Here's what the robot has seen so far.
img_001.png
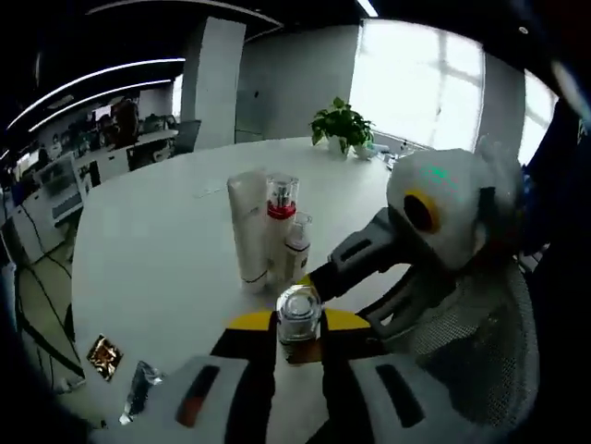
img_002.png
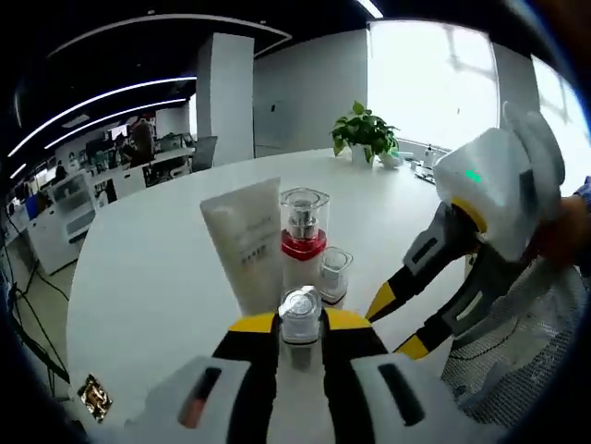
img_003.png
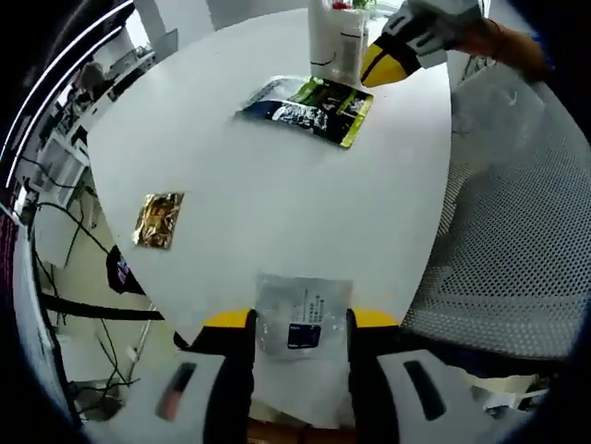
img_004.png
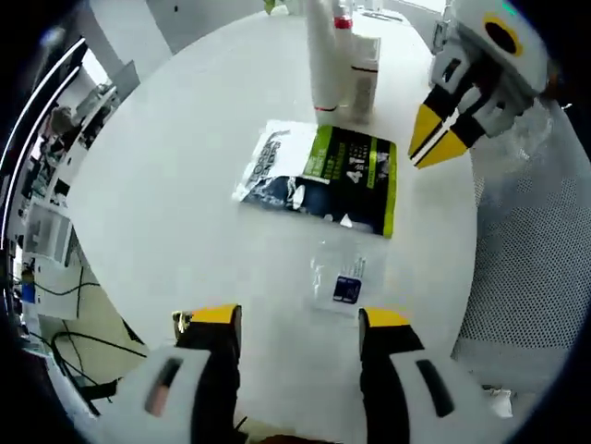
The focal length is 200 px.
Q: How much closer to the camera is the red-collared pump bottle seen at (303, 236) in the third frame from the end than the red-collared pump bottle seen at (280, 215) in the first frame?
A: 8.6cm
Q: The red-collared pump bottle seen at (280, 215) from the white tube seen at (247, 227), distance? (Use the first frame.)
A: around 5.1cm
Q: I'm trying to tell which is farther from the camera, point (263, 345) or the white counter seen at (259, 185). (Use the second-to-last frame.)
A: the white counter seen at (259, 185)
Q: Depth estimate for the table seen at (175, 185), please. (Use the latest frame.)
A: around 21.8cm
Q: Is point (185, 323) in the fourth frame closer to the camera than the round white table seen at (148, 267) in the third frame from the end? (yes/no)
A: yes
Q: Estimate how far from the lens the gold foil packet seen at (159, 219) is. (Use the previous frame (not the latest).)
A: around 17.1cm
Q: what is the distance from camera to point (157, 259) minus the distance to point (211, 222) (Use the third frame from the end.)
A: around 21.8cm
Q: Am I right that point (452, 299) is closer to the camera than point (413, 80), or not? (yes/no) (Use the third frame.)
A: yes
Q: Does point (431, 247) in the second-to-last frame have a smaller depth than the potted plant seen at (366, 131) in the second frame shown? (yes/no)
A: yes
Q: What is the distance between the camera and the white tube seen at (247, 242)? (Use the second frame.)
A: around 12.1cm
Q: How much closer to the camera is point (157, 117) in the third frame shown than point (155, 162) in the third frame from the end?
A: 147.5cm
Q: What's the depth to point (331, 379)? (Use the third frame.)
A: around 11.2cm
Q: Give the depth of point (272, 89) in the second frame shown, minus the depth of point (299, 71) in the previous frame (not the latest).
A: 274.7cm
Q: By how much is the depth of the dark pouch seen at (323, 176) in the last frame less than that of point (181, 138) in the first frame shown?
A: 158.5cm
